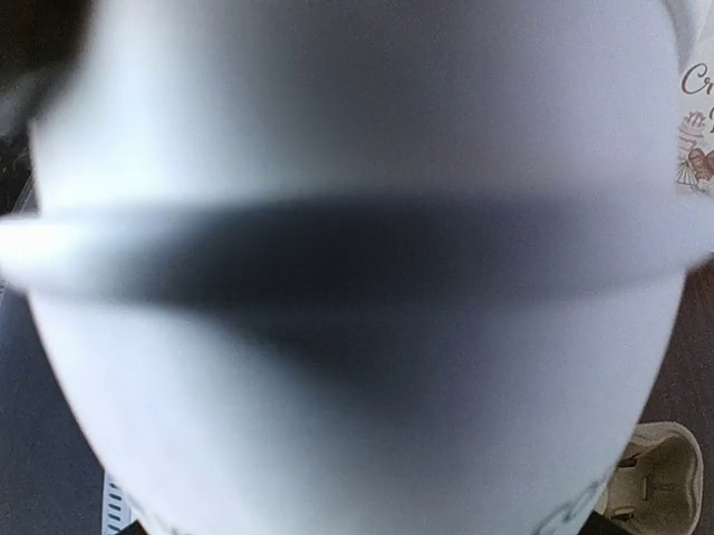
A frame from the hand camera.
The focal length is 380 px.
Measured from the camera, pixel x=114, y=516 is twenty-six centimetres away.
The distance from the camera to pixel x=51, y=427 is thirty-one centimetres.
From the viewpoint of this photo, pixel x=47, y=366 is thirty-five centimetres away.
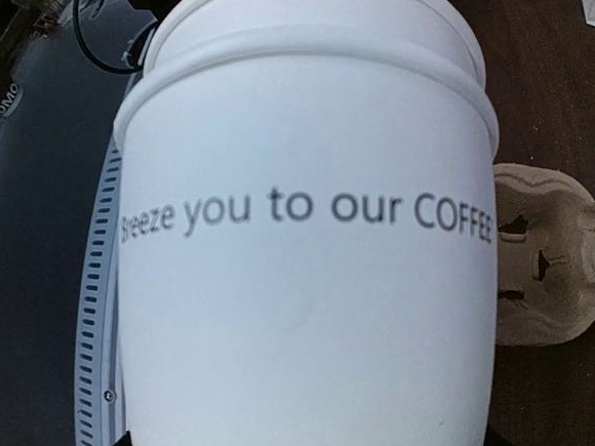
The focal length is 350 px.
Measured from the camera, pixel x=391, y=277 is four centimetres away.
The distance from the camera to pixel x=534, y=350 is eighteen centimetres.
From the viewpoint of this photo, pixel x=505, y=373 is nineteen centimetres away.
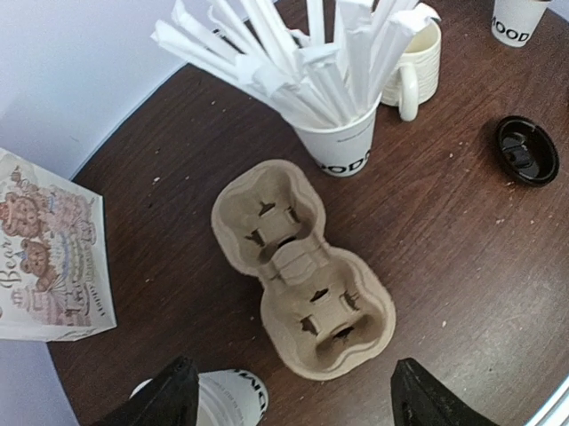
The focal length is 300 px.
Measured from the camera, pixel x=55, y=96 is thirty-six centimetres away.
The distance from the camera to pixel x=164, y=28 is fourteen centimetres.
From the viewpoint of this photo, pixel x=184, y=301 is thirty-three centimetres away.
